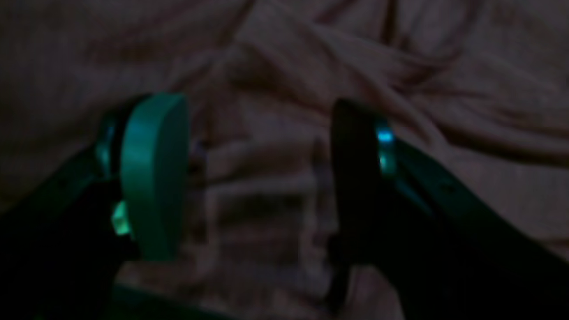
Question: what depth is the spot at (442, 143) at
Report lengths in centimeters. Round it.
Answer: Its depth is about 17 centimeters.

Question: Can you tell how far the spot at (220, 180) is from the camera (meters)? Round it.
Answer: Its depth is about 0.17 meters.

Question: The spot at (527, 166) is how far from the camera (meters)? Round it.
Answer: 0.17 meters or so.

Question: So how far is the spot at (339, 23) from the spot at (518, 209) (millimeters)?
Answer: Around 108 millimeters, point to point.

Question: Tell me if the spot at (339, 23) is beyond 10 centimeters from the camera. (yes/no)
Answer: Yes.

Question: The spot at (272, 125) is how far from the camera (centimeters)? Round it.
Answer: It's roughly 17 centimeters from the lens.

